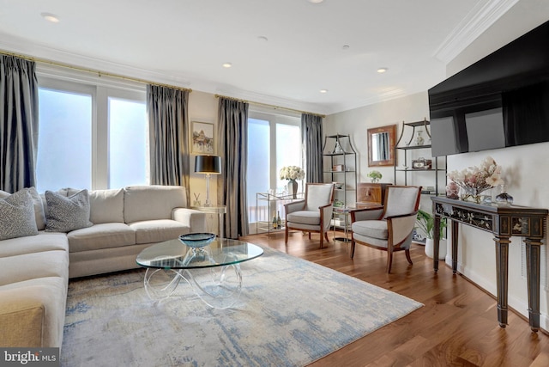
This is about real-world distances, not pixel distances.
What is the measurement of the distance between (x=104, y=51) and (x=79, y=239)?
7.37 feet

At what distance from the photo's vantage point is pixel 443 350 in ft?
5.58

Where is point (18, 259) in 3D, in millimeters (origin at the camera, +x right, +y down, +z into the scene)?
(-1705, 508, 1874)

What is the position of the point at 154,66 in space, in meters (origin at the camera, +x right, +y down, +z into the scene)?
(-1.64, -1.60, 3.86)

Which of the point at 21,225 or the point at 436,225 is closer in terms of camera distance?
the point at 21,225

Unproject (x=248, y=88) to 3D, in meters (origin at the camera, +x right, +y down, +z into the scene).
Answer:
(-0.45, -1.63, 4.80)

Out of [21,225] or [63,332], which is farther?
[21,225]

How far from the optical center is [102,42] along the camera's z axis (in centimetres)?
319

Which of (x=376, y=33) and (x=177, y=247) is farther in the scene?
(x=376, y=33)

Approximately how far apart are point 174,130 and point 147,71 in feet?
2.86

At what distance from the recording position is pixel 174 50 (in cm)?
337

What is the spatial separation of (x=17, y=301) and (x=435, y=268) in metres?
3.49

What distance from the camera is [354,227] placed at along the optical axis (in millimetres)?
3582

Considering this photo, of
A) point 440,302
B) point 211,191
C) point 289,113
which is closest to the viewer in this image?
point 440,302

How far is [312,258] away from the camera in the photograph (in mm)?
3668

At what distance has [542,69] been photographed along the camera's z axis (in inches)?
75.8

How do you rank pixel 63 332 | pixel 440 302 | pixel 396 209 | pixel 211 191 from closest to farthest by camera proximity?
1. pixel 63 332
2. pixel 440 302
3. pixel 396 209
4. pixel 211 191

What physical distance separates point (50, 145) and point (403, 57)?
180 inches

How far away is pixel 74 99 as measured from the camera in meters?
3.68

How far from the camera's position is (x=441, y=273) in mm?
3078

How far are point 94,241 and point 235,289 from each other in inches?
60.0

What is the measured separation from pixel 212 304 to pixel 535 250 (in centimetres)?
236

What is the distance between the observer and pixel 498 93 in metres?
2.34
